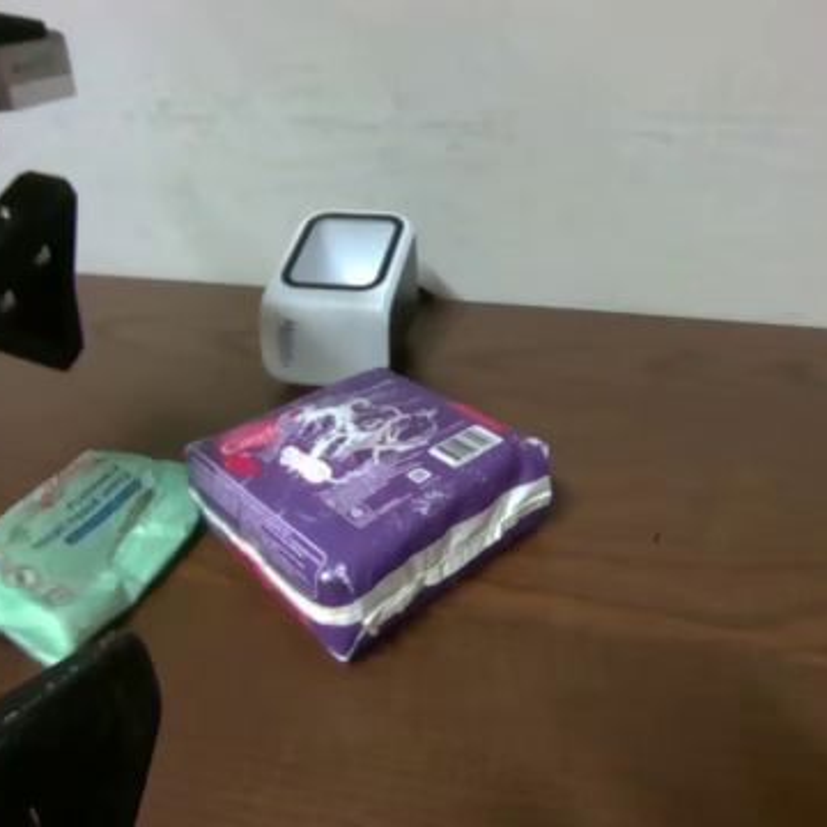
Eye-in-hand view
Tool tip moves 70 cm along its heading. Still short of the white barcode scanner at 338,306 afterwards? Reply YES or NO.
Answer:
NO.
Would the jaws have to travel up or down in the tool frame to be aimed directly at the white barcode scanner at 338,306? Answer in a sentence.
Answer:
For pointing at the white barcode scanner at 338,306, the required vertical shift in the gripper frame is down.
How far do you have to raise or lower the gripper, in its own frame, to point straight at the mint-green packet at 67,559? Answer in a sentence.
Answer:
The up/down offset of the mint-green packet at 67,559 from the tool axis, in the tool frame, is 11.6 cm down.
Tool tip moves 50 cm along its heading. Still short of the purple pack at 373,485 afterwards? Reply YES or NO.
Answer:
NO.
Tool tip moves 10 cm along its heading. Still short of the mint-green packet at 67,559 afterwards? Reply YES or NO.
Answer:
YES.
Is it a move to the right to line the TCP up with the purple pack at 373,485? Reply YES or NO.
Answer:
NO.
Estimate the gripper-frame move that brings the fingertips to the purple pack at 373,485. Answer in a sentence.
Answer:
The fingertips will meet the purple pack at 373,485 after a gripper-frame move of 5.9 cm to the left, 8.6 cm down and 19.6 cm forward.
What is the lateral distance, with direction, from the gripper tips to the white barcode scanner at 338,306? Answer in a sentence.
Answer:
Centering the tool tip on the white barcode scanner at 338,306 calls for a sideways translation of 11.1 cm to the left.
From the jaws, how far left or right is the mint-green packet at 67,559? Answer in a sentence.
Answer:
Measured sideways from the fingers, the position of the mint-green packet at 67,559 is 18.9 cm to the left.
